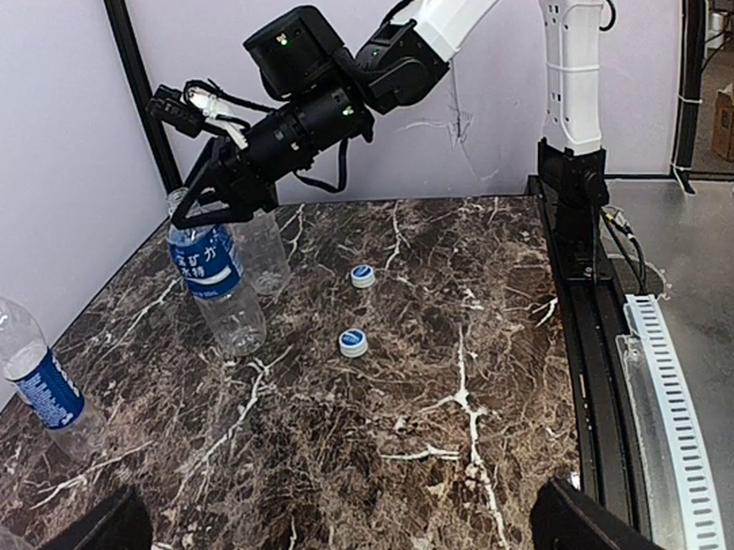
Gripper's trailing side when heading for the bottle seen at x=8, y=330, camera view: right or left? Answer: right
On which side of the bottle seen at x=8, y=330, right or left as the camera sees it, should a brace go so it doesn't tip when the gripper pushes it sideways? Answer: left
